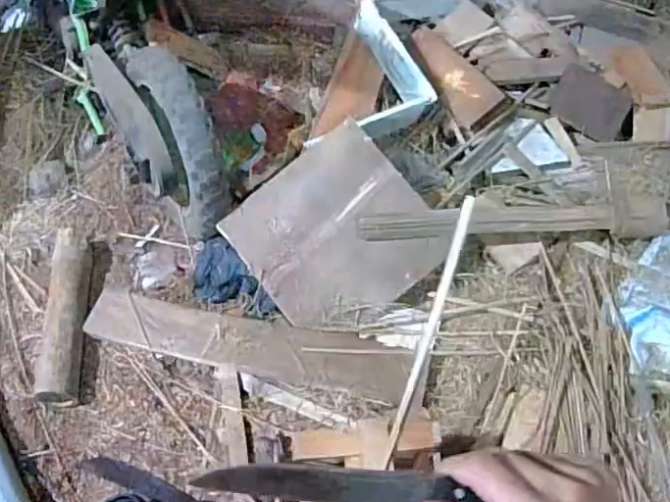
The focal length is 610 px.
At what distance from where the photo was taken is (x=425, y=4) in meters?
1.261

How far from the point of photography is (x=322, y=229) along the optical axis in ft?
3.215

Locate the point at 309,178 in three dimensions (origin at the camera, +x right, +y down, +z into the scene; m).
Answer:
(-0.042, -0.119, 0.992)

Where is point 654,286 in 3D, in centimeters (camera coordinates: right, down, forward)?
(55.9, 5.9, 95.0)

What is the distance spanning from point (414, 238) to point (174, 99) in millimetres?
442

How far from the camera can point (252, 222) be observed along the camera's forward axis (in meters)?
1.005

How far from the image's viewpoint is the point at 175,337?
96.7 centimetres

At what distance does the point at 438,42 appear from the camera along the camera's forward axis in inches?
48.94

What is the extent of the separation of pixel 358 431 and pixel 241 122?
0.706 meters

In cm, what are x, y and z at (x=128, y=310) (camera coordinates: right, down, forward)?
(-36.1, 10.3, 101.0)

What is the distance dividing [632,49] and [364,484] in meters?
1.334

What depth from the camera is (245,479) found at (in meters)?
0.268

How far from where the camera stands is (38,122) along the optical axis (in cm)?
125.3

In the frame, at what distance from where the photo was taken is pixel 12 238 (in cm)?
115.8

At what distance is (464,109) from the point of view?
3.825 ft
